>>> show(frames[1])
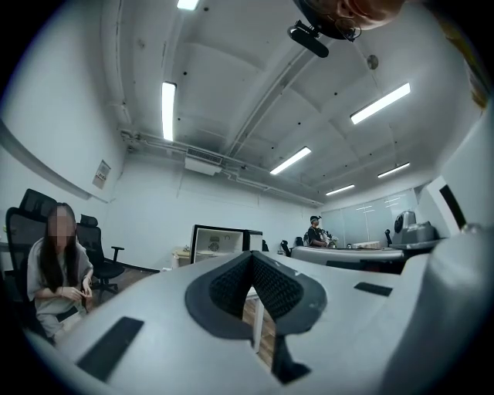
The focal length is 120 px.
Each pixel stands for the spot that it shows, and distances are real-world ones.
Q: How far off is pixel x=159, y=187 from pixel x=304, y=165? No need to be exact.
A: 4.5 meters
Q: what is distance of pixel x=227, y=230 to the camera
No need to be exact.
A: 0.8 meters
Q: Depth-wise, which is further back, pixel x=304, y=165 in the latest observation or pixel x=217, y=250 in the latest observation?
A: pixel x=304, y=165 in the latest observation
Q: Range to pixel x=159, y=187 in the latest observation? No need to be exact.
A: 2.6 meters
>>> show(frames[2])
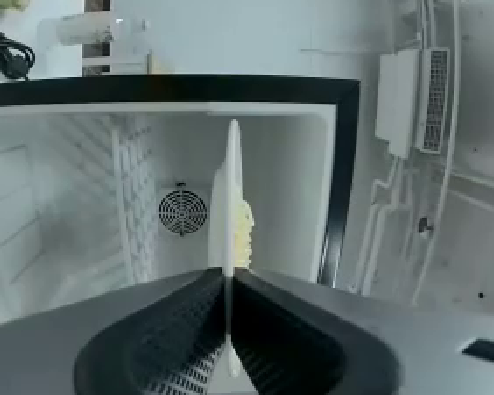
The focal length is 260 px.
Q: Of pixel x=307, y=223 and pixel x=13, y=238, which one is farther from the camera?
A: pixel x=13, y=238
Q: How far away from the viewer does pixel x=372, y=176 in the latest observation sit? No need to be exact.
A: 2.8 meters
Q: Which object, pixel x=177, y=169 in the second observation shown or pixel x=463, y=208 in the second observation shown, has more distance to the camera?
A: pixel x=463, y=208 in the second observation shown
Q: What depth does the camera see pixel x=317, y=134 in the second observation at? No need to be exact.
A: 0.2 meters
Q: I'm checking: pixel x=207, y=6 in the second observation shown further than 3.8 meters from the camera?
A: no
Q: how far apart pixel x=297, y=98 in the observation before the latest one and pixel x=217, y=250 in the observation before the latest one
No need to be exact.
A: 2.7 meters
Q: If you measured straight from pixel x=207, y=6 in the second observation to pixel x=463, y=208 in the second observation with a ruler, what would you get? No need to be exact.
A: 3.1 meters
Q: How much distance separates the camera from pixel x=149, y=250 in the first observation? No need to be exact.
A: 2.1 meters
